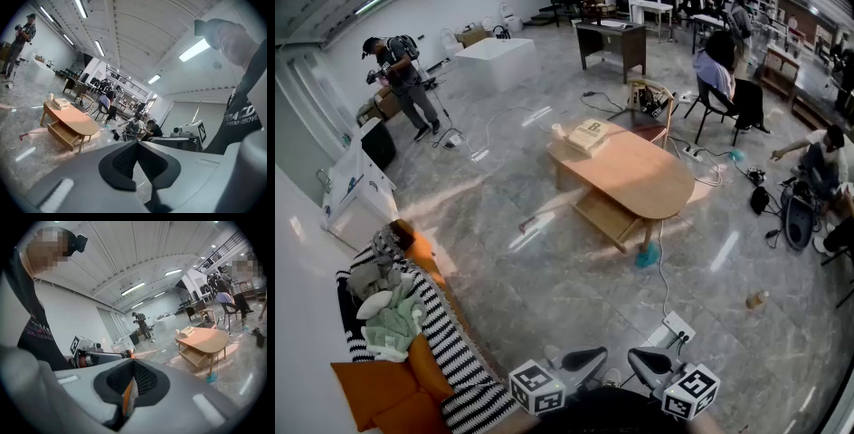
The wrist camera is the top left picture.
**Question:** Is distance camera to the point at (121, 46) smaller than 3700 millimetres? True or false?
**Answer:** true

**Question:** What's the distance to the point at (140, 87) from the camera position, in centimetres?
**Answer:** roughly 539.2 centimetres

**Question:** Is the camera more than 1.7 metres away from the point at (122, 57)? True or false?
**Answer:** true

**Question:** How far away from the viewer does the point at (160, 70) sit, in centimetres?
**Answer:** roughly 253.9 centimetres

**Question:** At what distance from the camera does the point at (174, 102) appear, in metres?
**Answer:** roughly 3.722 metres

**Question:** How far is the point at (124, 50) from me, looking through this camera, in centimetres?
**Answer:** roughly 252.1 centimetres

